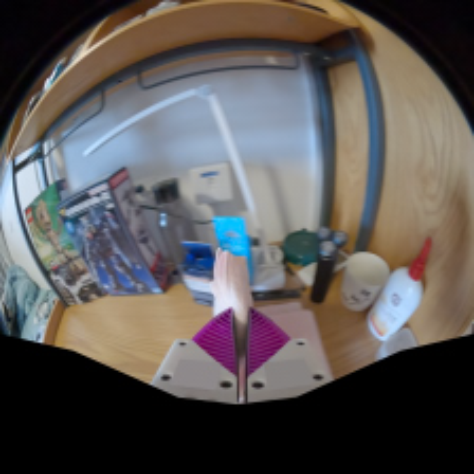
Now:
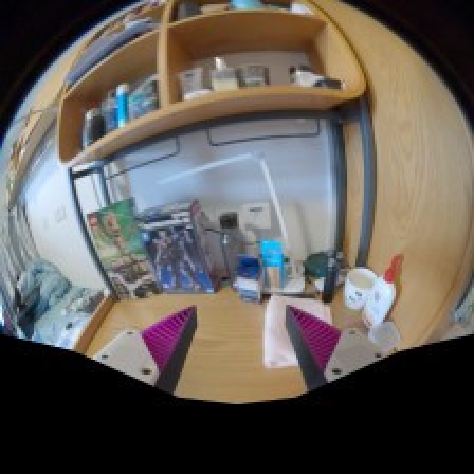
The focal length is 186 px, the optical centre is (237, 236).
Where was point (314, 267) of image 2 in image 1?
[295, 252]
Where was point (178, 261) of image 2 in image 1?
[109, 255]
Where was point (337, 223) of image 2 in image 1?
[324, 191]
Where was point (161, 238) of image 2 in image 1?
[84, 226]
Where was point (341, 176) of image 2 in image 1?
[329, 129]
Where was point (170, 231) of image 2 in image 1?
[91, 216]
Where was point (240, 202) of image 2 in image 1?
[189, 166]
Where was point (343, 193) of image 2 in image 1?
[332, 151]
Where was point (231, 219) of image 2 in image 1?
[166, 188]
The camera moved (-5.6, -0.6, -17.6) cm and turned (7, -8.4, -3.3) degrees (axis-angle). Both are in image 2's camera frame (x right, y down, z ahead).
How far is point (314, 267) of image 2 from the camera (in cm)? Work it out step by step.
Match in image 1: (295, 252)
Lens distortion: too large to triangulate
Depth ≈ 58.3 cm
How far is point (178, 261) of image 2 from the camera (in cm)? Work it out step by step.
Match in image 1: (109, 255)
Lens distortion: too large to triangulate
Depth ≈ 54.8 cm
